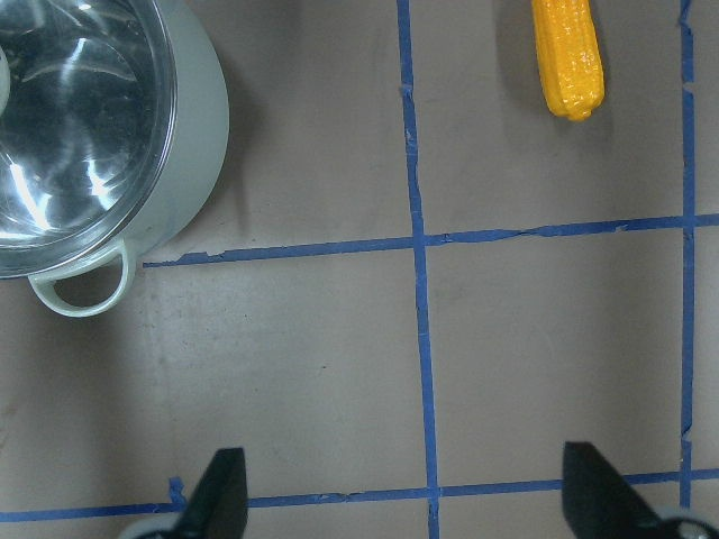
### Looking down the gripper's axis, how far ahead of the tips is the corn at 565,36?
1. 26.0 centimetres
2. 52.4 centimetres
1.

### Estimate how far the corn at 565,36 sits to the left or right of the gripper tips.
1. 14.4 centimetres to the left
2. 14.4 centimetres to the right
2.

